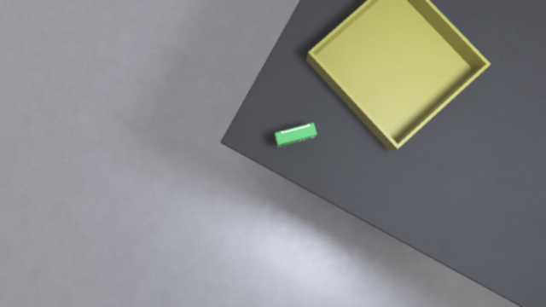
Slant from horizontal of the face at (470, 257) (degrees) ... 0
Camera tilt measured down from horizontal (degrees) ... 85
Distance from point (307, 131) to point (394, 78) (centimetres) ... 22.0
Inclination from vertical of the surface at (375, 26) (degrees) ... 90
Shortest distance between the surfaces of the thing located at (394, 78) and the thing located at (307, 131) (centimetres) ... 8.4
